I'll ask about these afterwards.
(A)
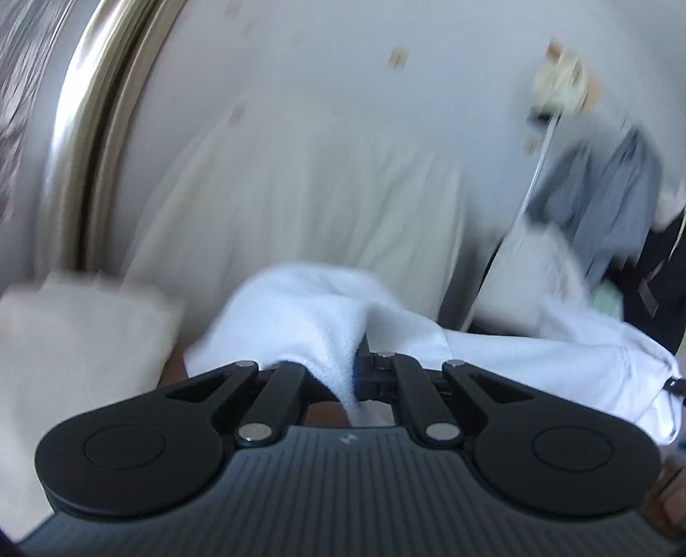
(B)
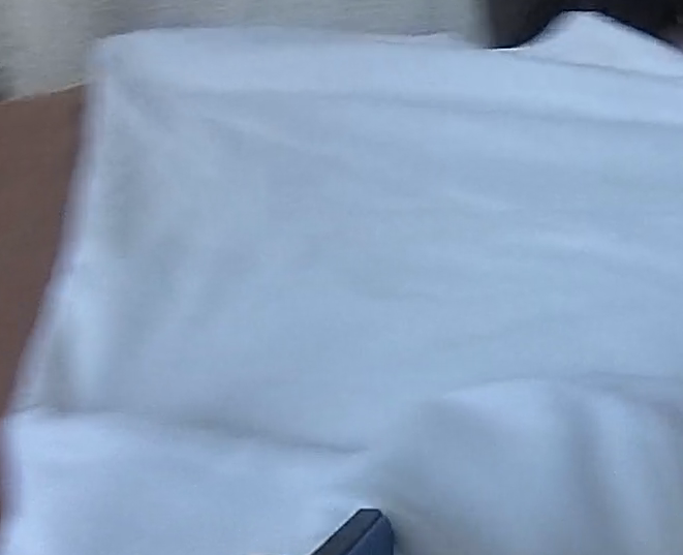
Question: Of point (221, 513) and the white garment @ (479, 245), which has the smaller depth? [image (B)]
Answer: point (221, 513)

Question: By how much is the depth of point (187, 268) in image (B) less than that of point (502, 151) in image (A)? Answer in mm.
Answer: 731 mm

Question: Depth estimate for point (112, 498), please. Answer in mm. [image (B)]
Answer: 238 mm

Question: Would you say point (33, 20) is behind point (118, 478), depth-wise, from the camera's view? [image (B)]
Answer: yes

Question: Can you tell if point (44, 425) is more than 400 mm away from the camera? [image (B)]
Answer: no

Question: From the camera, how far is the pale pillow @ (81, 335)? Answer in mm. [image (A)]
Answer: 384 mm

